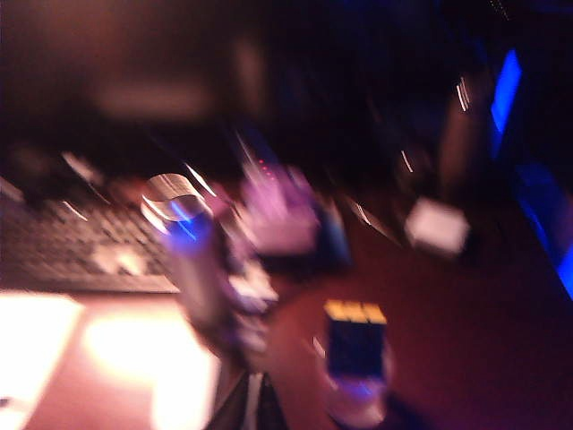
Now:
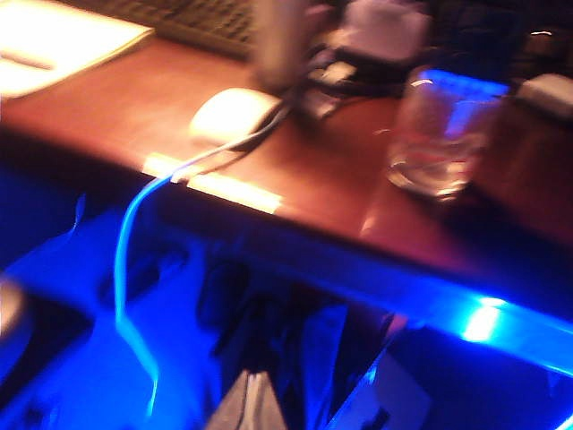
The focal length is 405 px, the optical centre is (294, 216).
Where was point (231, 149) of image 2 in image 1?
out of view
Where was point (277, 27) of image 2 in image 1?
[199, 290]
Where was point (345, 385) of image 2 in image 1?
out of view
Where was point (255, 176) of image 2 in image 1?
out of view
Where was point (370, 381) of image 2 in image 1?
out of view
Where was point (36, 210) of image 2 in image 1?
hidden
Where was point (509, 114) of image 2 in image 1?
[405, 270]
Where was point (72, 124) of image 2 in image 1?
out of view
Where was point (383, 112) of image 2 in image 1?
[306, 316]
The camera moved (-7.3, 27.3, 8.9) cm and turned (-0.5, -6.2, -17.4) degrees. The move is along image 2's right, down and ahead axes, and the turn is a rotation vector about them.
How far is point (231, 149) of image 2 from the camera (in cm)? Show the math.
Match in image 1: out of view, so can't triangulate
Depth by eye ≈ 37.6 cm
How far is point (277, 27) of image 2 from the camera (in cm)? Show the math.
Match in image 1: (199, 290)
Lens distortion: small
With the camera's turn undone = (199, 290) rotated by (0.5, 6.2, 17.4) degrees = (227, 260)
Shift in y = 260 - 27 = 233 px
Pixels from centre = 260 - 216 = 44 px
Depth = (focal length × move down - pixels from centre × move ahead) / shift = (405 × 27.3 - 44 × 8.9) / 233 = (11056.5 - 391.6) / 233 = 10664.9 / 233 = 45.8 cm
